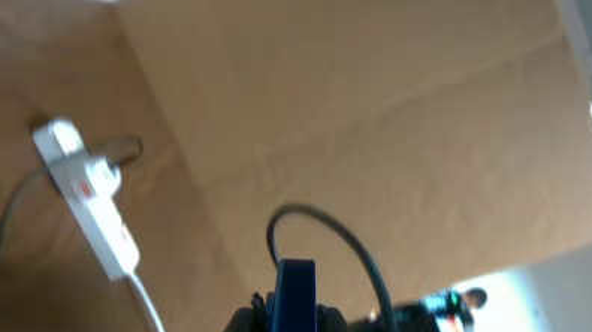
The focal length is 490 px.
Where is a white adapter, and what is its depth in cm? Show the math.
Pixel: (85, 177)
Opposite edges: (55, 120), (137, 264)
Span in pixels = √((137 − 55)² + (264 − 120)²) = 166 px
True span ≈ 20.9 cm
Distance = focal length × true span ÷ span in pixels = 490 × 20.9 ÷ 166 = 61.7 cm
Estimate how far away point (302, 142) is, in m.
0.970
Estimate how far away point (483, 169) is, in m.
0.935
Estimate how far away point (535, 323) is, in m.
3.520
